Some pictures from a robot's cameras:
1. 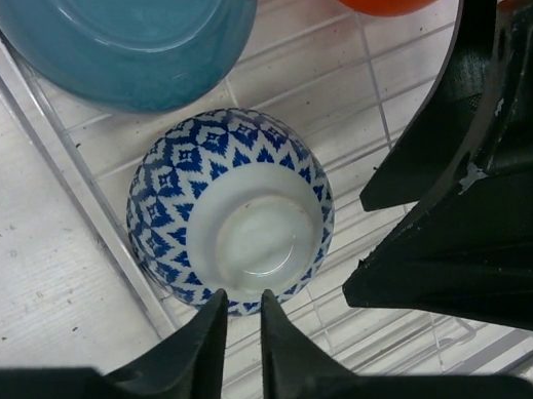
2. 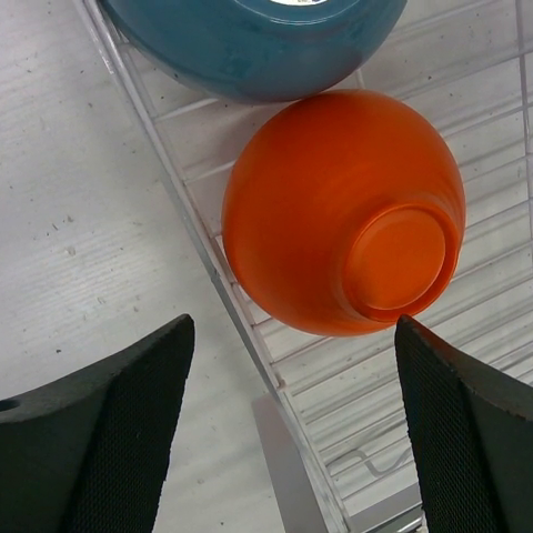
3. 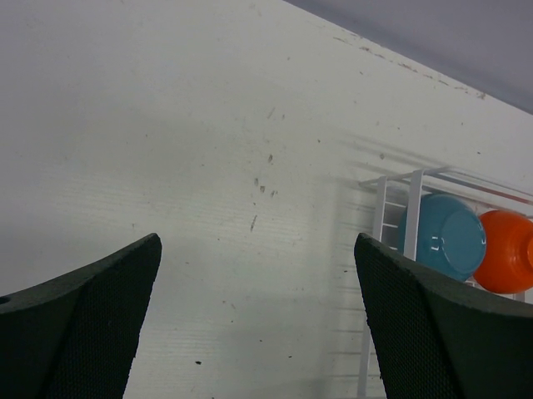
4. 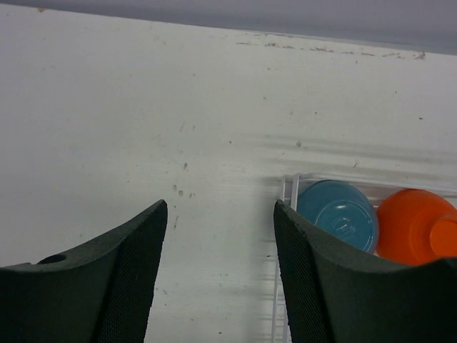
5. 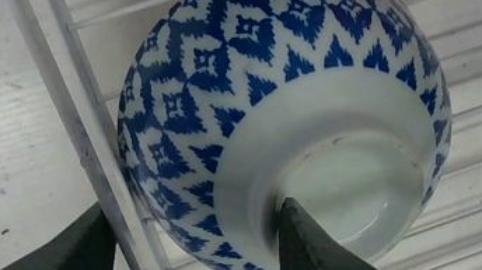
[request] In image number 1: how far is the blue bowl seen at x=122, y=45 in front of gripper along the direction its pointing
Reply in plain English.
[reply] Counting only the direction the gripper points, the blue bowl seen at x=122, y=45 is ahead of the jaw tips by 0.076m.
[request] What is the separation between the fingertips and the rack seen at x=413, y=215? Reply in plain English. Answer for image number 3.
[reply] Measured from the fingertips, the rack seen at x=413, y=215 is 0.230m away.
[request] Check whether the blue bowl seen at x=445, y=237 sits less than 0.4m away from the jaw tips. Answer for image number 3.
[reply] yes
